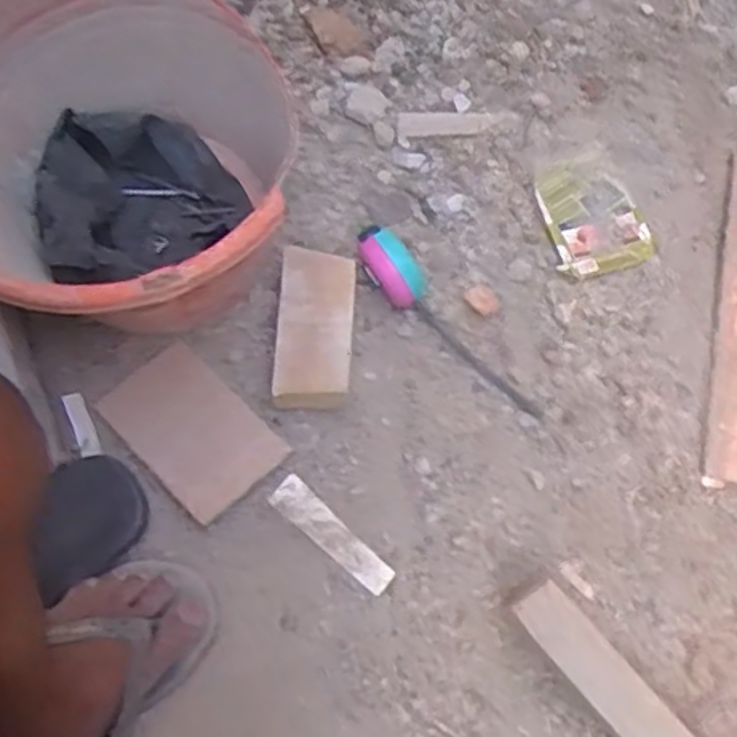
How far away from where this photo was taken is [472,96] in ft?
2.818

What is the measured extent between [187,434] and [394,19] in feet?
1.433

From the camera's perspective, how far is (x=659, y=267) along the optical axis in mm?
793

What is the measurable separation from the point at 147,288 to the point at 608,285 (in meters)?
0.402

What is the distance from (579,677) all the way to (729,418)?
0.797ft

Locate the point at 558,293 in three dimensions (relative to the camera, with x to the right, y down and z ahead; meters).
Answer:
(0.160, -0.064, 0.788)

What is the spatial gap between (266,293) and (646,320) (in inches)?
12.61

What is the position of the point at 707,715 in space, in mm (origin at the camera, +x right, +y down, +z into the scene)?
(250, 257, 698)

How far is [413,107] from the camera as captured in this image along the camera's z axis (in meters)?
0.858

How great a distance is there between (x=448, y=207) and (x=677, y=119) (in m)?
0.221

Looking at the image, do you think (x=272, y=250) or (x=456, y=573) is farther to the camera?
(x=272, y=250)

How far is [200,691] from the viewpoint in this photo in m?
0.683

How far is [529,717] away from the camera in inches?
27.84

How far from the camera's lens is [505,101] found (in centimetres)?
85.5

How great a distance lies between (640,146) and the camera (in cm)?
82.7

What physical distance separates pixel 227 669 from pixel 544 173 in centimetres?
49.5

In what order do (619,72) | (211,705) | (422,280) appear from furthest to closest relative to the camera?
(619,72) → (422,280) → (211,705)

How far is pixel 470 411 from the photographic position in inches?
30.25

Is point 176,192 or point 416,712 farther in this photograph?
point 176,192

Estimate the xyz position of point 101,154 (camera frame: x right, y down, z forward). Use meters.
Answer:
(-0.227, -0.182, 0.781)

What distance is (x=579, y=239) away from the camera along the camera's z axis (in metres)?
0.791

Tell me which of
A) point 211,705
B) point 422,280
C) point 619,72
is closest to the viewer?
point 211,705
